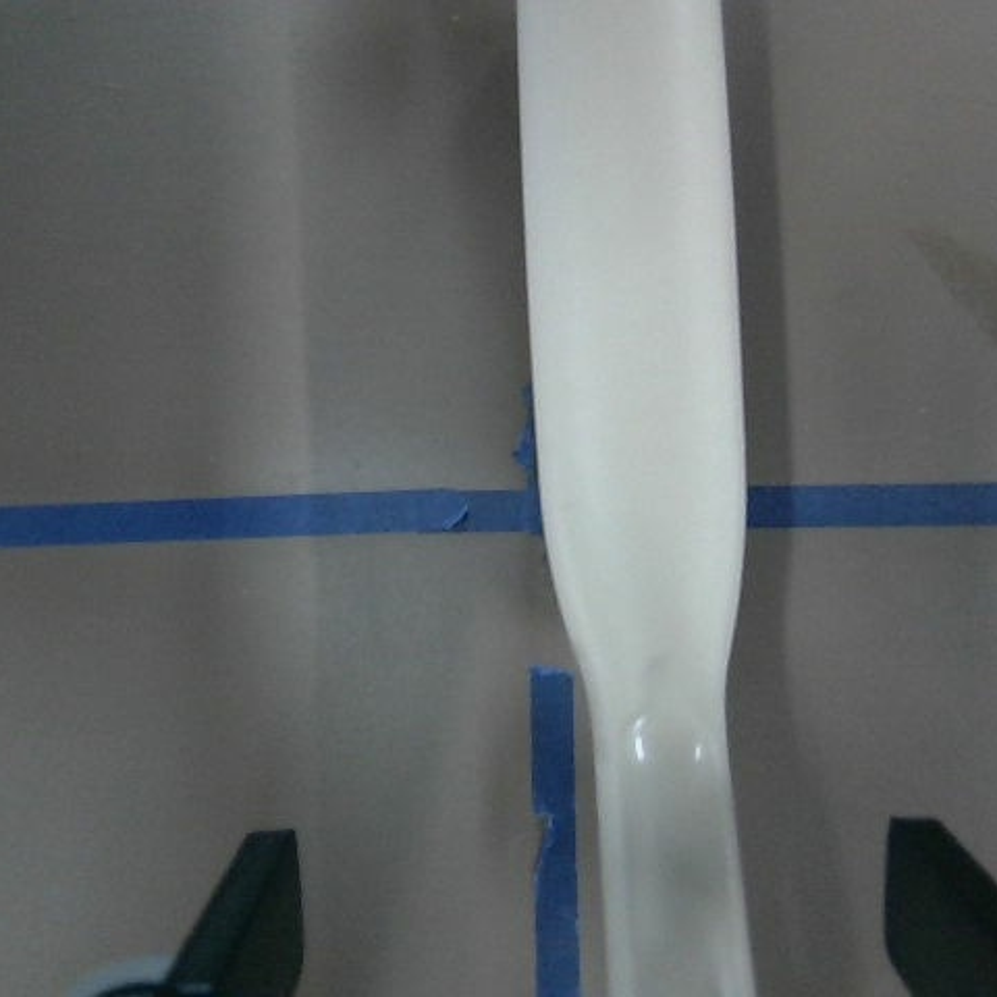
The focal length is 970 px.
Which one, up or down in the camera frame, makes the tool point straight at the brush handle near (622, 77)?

up

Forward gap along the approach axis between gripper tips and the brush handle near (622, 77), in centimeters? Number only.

4.3

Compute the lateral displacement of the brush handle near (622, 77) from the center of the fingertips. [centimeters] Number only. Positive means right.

+0.9

